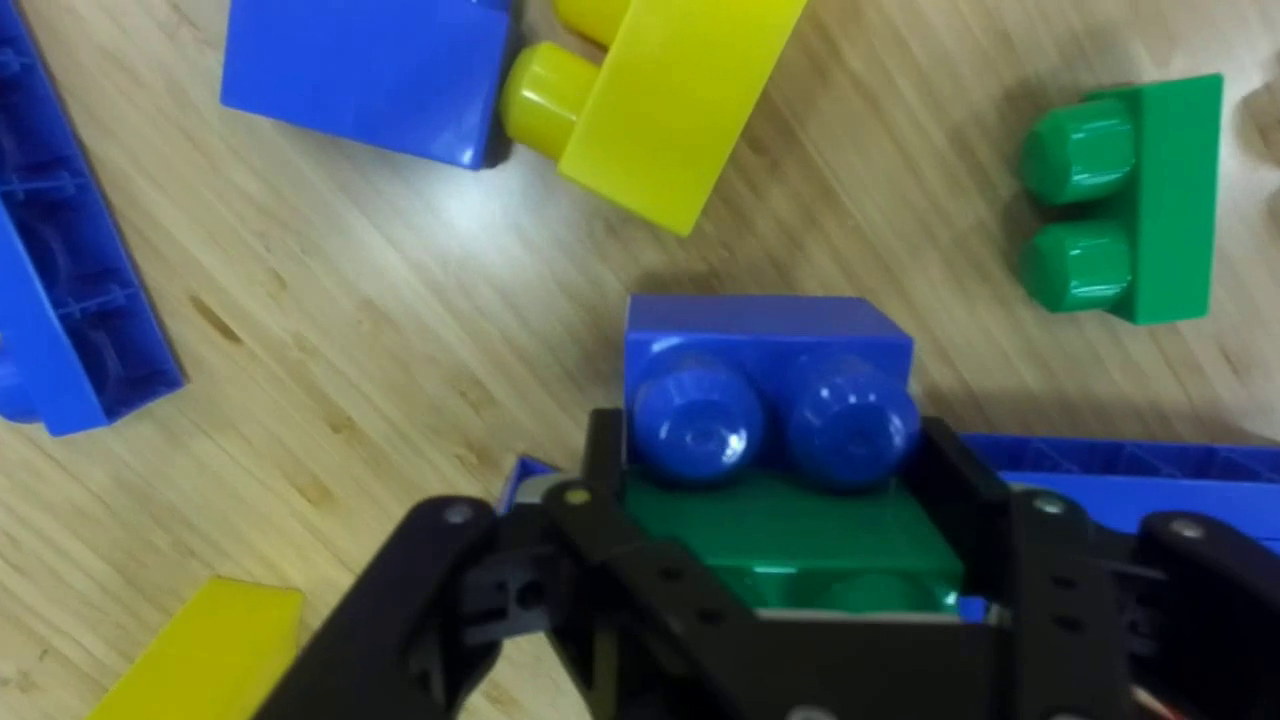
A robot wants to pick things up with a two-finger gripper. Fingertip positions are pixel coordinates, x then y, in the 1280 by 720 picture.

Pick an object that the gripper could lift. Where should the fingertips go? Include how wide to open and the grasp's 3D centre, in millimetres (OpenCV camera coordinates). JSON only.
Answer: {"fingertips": [[1021, 335], [1198, 63]], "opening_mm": 86, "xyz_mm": [134, -46, 213]}

